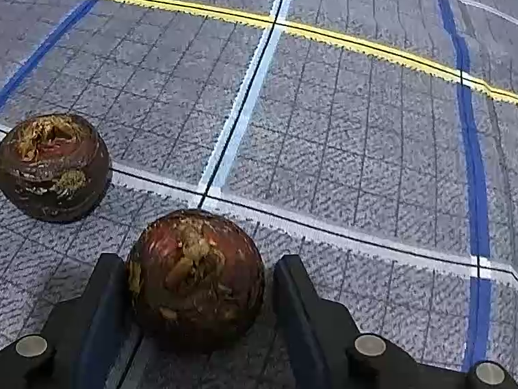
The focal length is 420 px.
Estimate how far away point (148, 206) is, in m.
0.143
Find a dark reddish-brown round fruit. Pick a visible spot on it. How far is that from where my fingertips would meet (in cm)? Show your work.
Where the fingertips would meet: pixel (202, 273), depth: about 12.9 cm
Dark reddish-brown round fruit: pixel (195, 268), depth: about 10.3 cm
Ahead = object depth - fingertip depth = 10.3 - 12.9 = -2.6 cm
Right of the fingertips: about -0.2 cm
Down from the fingertips: about -0.9 cm
Distance = sqrt(ahead^2 + right^2 + down^2) = sqrt((-2.6)^2 + (-0.2)^2 + (-0.9)^2) = 2.8 cm
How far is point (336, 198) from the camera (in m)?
0.144
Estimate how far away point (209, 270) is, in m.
0.102
